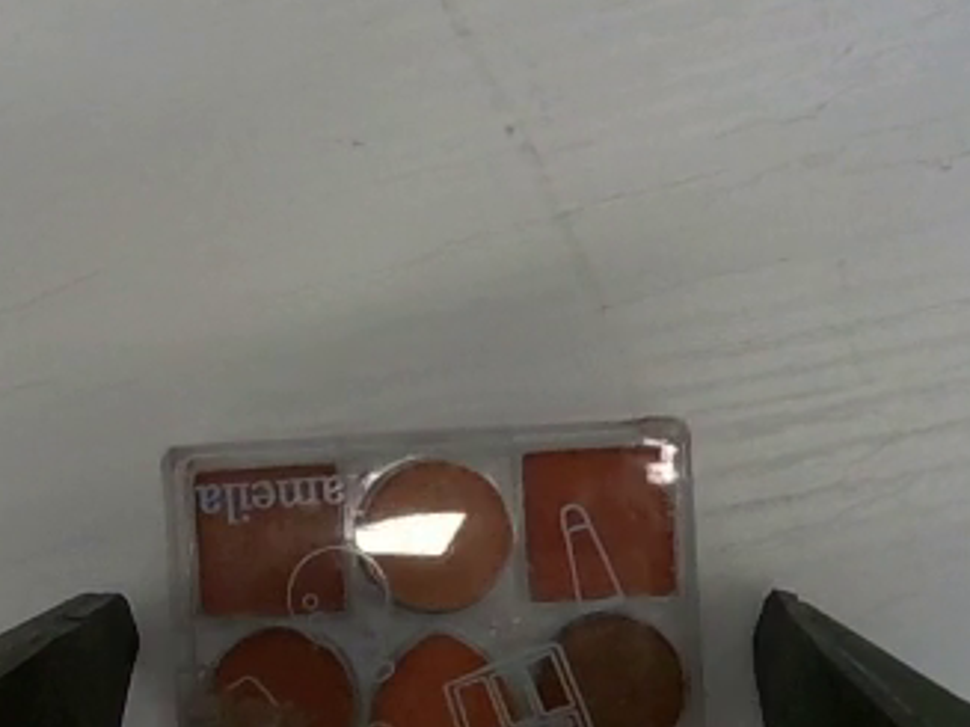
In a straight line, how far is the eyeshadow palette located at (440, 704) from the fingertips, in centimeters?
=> 0.9
